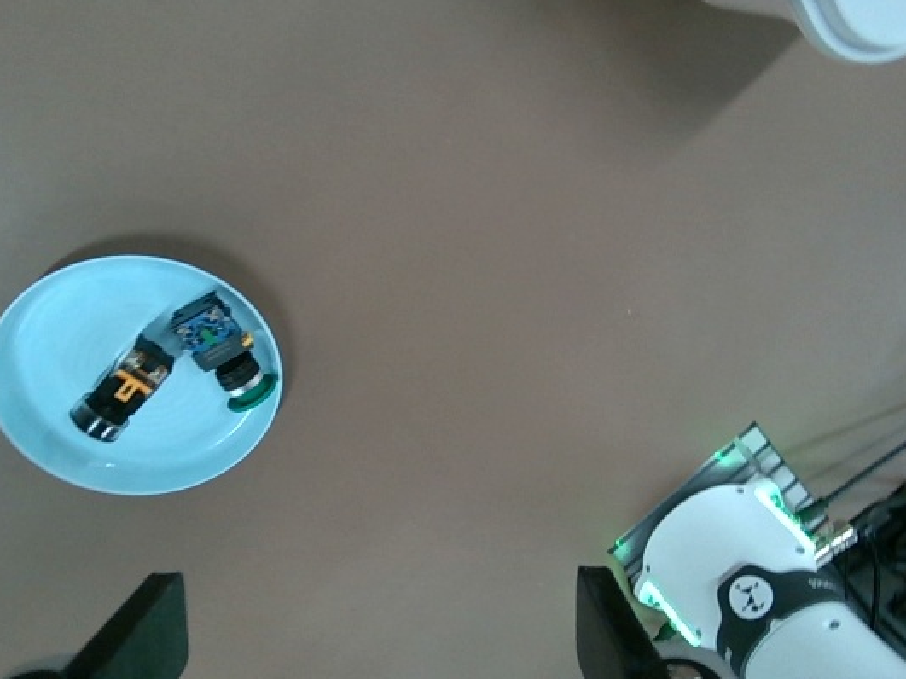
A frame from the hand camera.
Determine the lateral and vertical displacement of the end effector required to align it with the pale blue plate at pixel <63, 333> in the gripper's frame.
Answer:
228 millimetres to the left, 37 millimetres up.
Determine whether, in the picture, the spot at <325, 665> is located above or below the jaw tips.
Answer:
Below.
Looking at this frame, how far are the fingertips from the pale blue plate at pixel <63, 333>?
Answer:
Approximately 356 millimetres.
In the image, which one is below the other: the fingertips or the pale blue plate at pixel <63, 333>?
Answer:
The fingertips.
